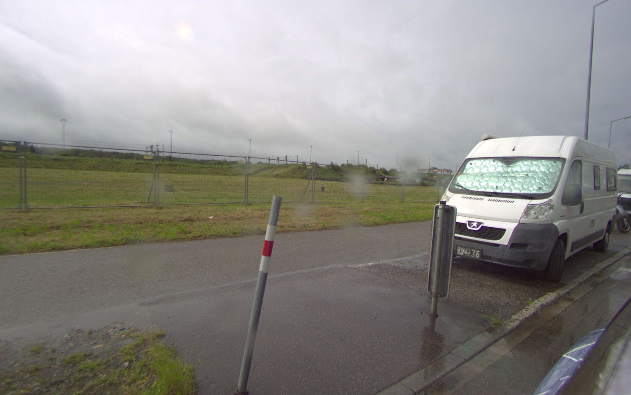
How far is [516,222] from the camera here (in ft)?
16.6

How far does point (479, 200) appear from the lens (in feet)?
18.5

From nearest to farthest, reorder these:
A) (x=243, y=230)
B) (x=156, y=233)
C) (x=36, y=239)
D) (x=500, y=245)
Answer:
(x=500, y=245) < (x=36, y=239) < (x=156, y=233) < (x=243, y=230)

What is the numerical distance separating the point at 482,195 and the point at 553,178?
1.07m

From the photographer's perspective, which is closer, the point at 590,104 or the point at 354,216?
the point at 354,216

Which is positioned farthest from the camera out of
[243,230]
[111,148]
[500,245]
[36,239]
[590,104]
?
[590,104]

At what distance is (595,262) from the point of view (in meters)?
6.49

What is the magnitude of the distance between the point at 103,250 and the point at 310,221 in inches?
202

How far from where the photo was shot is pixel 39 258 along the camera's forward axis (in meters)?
4.97

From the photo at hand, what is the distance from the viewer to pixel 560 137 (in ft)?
19.5

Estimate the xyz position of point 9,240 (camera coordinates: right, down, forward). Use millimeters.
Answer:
(-5260, 786, 5685)

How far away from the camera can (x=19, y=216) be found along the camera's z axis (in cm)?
798

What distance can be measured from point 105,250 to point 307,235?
4049mm

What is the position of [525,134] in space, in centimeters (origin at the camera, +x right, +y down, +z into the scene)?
(421, -112, 641)

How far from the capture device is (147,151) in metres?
11.2

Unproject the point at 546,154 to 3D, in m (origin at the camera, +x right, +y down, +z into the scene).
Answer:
(4.13, -0.66, 5.72)

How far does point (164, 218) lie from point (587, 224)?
9147mm

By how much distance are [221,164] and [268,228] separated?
598cm

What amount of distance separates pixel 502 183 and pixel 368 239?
3.06 metres

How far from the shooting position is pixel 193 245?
6.10 meters

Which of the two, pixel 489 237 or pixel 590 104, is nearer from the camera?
pixel 489 237

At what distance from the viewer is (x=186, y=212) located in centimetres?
972
